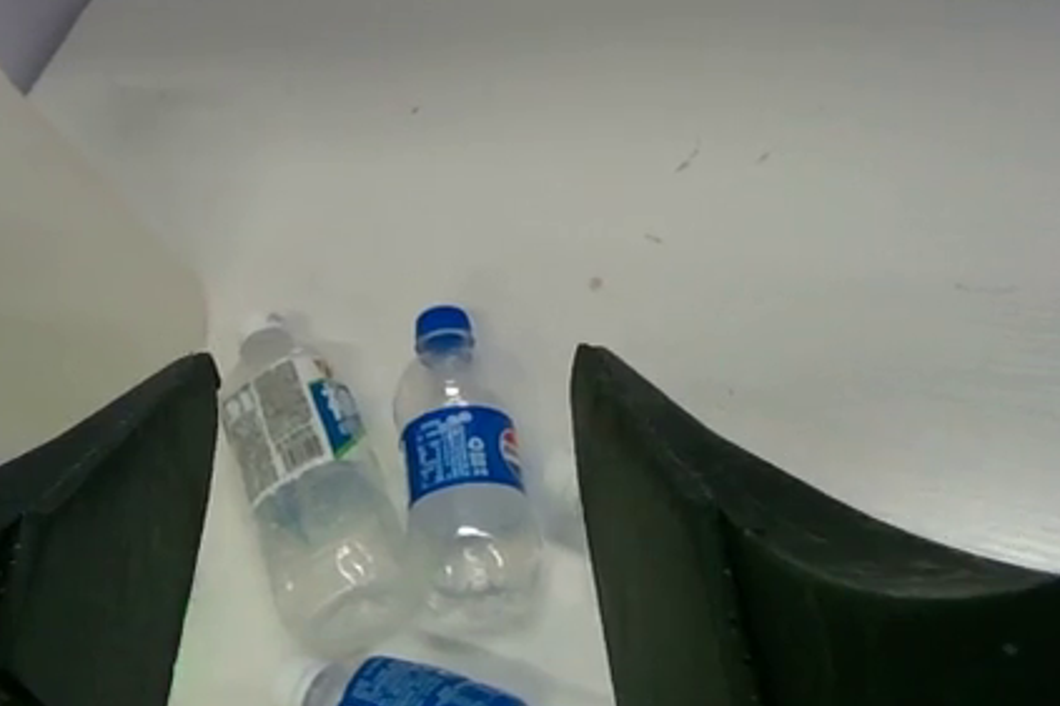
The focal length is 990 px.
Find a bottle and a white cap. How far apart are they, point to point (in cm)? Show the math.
Bottle: pixel (469, 519), depth ~ 44.2 cm
White cap: pixel (291, 682), depth ~ 44.1 cm
Offset across the image ~ 10.8 cm
Depth offset = 44.2 - 44.1 = 0.1 cm
Straight-line distance = sqrt(offset across the image**2 + depth offset**2) = sqrt(10.8**2 + 0.1**2) = 10.8 cm
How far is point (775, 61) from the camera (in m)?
0.584
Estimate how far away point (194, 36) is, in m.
0.862
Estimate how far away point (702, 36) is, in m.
0.618
